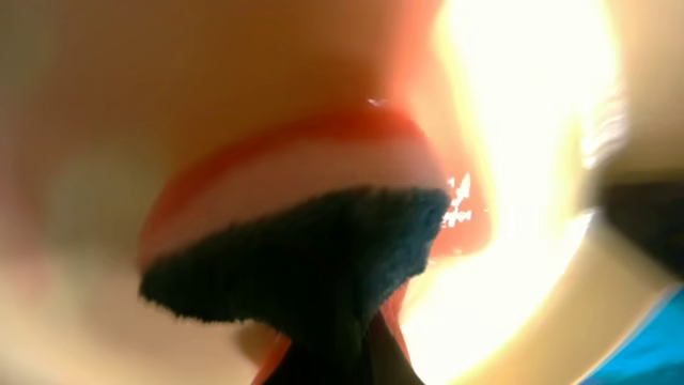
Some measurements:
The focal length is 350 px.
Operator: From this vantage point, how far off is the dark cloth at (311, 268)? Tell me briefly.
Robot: About 2.9 in.
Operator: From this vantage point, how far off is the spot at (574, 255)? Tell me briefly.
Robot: About 4.0 in.
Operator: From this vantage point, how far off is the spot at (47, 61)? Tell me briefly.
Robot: About 2.5 in.
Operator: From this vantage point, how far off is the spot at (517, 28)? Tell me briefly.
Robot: About 2.9 in.
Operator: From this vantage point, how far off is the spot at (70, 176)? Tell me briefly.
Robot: About 3.0 in.
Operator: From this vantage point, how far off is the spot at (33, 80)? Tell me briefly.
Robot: About 2.6 in.
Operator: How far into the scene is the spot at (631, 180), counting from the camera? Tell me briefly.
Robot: Around 3.5 in.
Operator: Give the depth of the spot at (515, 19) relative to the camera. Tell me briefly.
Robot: Roughly 2.8 in.
